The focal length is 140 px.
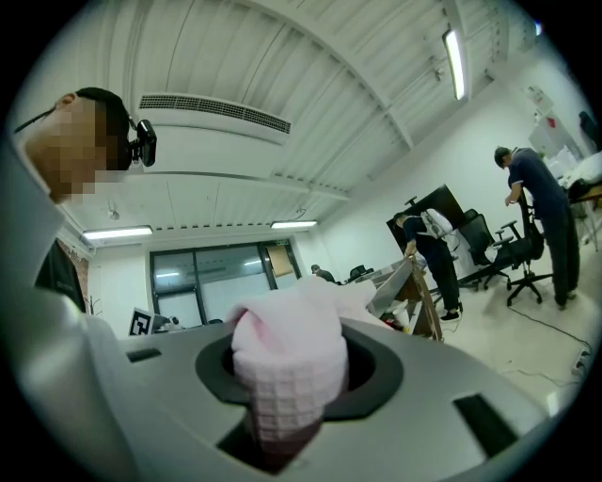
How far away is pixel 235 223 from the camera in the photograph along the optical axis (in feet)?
10.259

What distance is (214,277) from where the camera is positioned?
2875 mm

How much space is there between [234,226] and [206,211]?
0.861m

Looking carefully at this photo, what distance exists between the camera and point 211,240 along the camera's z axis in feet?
9.625

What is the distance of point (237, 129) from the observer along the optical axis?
1077 millimetres

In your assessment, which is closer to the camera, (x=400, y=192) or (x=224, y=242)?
(x=400, y=192)

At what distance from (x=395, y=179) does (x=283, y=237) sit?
3.256m

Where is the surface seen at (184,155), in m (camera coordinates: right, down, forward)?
(-1.116, -0.812, 1.025)

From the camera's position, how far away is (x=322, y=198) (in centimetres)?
335.9

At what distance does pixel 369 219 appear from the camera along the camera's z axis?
3197mm

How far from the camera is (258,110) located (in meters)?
1.015

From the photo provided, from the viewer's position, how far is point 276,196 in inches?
109.07

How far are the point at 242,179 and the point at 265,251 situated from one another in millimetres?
2324

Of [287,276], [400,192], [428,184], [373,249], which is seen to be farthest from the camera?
[287,276]

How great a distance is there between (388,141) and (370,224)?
1.856 m

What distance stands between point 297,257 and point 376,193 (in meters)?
2.652

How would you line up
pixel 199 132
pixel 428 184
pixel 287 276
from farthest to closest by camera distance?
pixel 287 276 → pixel 428 184 → pixel 199 132

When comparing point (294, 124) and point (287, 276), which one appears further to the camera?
point (287, 276)

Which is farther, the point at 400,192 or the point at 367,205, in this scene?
the point at 367,205

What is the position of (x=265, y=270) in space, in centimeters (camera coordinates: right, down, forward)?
(-90.2, 80.3, 358.7)

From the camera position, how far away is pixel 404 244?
2176 millimetres

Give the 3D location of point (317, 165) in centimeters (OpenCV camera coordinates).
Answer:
(30.2, -132.1, 233.1)

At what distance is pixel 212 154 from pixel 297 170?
146.3cm
